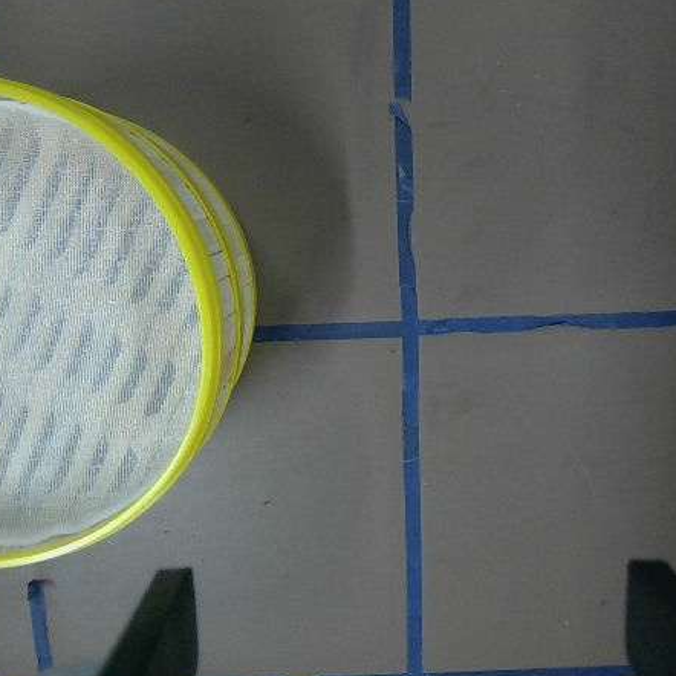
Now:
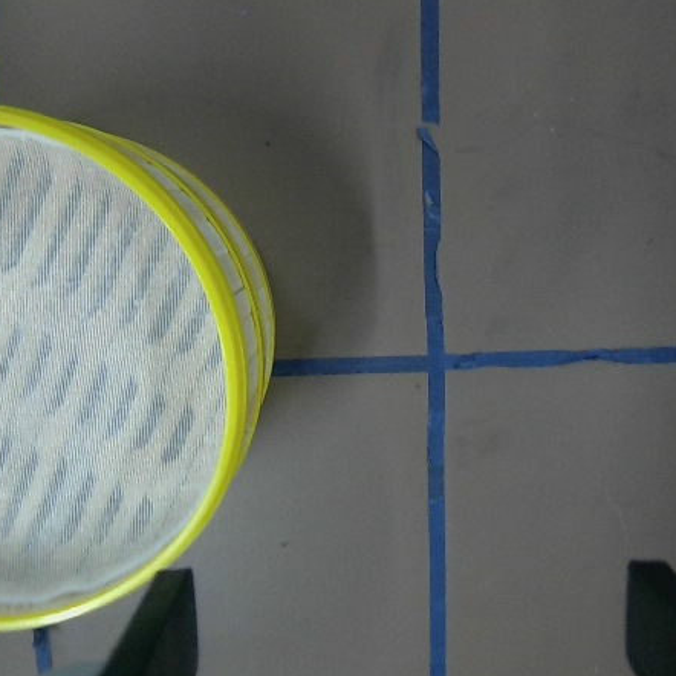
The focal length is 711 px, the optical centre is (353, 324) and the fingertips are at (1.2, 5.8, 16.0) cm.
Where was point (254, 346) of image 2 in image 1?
[230, 306]
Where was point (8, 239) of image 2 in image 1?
out of view
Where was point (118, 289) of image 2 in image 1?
[102, 252]
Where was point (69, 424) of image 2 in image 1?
[57, 379]
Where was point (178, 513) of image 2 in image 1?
[159, 461]
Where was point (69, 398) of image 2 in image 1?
[57, 355]
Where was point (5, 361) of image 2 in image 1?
out of view
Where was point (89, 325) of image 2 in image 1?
[75, 285]
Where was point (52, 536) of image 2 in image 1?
[42, 485]
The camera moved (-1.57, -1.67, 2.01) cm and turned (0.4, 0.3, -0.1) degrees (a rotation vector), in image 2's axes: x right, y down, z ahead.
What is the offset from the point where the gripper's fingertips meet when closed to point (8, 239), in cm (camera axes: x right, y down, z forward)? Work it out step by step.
Match in image 1: out of view, so can't triangulate
Depth by eye ≈ 30.9 cm
Right of the camera = (x - centre x) · depth / focal length = (8 - 353) · 30.9 / 711 = -15.0 cm
Down from the camera = (y - centre y) · depth / focal length = (239 - 324) · 30.9 / 711 = -3.7 cm
Offset = (right, down, depth) - fingertips = (-15.0, -3.7, 30.9) - (1.2, 5.8, 16.0) = (-16.2, -9.5, 14.9) cm
Between the fingers? no
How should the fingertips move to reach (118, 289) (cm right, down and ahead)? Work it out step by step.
Match in image 1: (102, 252)
Lens distortion: small
Without the rotation = (102, 252) rotated by (-0.4, -0.3, 0.1) degrees = (98, 256)
Disparity in y = 256 - 289 = -33 px
Pixels from centre = 256 - 324 = -68 px
Depth = (focal length · move down - pixels from centre · move ahead) / disparity = (711 · (-1.67) - (-68) · 2.01) / (-33) = (-1187.37 - (-136.68)) / (-33) = -1050.69 / (-33) = 31.8 cm
Right of the camera = (x - centre x) · depth / focal length = (118 - 353) · 31.8 / 711 = -10.5 cm
Down from the camera = (y - centre y) · depth / focal length = (289 - 324) · 31.8 / 711 = -1.6 cm
Offset = (right, down, depth) - fingertips = (-10.5, -1.6, 31.8) - (1.2, 5.8, 16.0) = (-11.7, -7.4, 15.8) cm
Between the fingers? no
